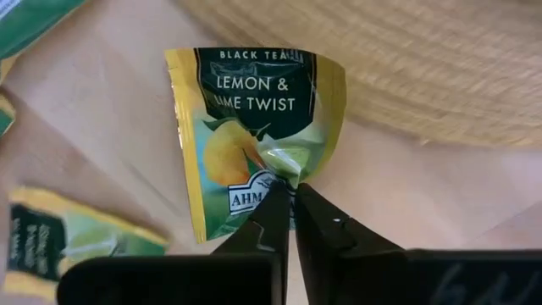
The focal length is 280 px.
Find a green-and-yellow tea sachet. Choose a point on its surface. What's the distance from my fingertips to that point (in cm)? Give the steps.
Where the fingertips would meet: pixel (296, 197), depth ≈ 10.9 cm
Green-and-yellow tea sachet: pixel (260, 96), depth ≈ 9.7 cm
Forward = object depth - fingertip depth = 9.7 - 10.9 = -1.2 cm
Right of the fingertips ≈ -1.4 cm
Down from the fingertips ≈ -3.7 cm
Distance = sqrt(forward^2 + right^2 + down^2) = sqrt((-1.2)^2 + (-1.4)^2 + (-3.7)^2) = 4.1 cm
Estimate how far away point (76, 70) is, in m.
0.105
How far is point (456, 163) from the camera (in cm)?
10.2
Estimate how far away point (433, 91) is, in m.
0.094
